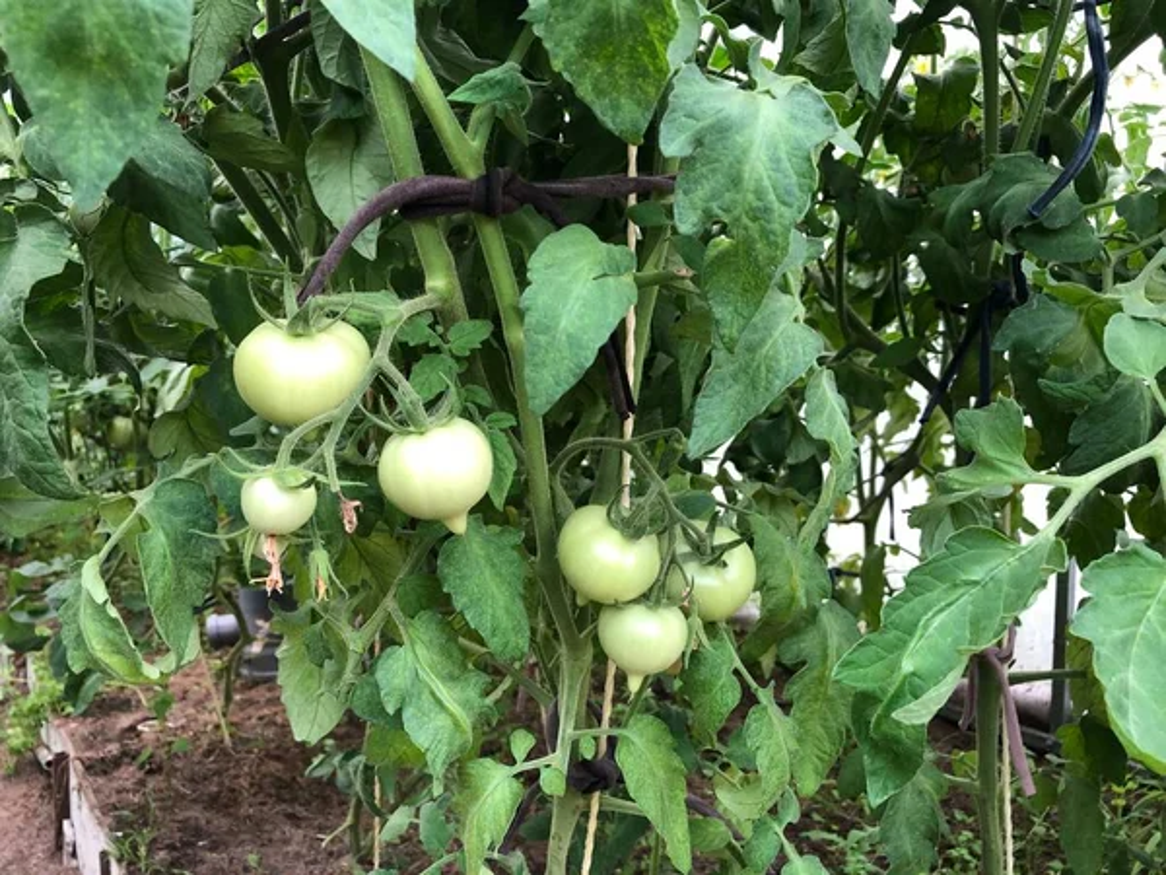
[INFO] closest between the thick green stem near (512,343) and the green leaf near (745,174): green leaf
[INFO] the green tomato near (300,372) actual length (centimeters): 6.3
